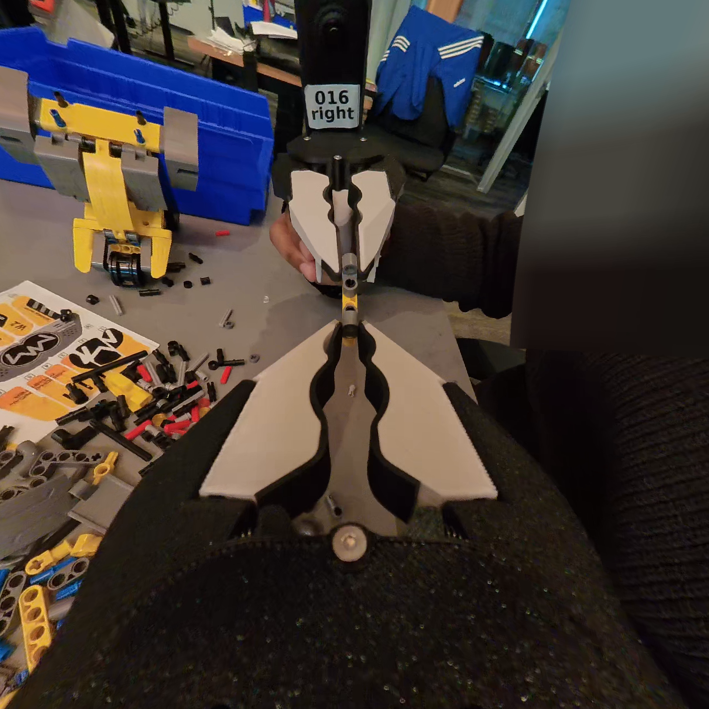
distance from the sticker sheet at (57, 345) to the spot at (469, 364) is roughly 18.6 in
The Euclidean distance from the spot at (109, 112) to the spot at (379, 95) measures 84.9 in.
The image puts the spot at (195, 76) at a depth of 16.6 in.
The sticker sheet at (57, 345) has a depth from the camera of 8.7 in.
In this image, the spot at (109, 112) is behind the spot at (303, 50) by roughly 1.5 in.
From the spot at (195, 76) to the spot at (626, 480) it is 25.5 in.
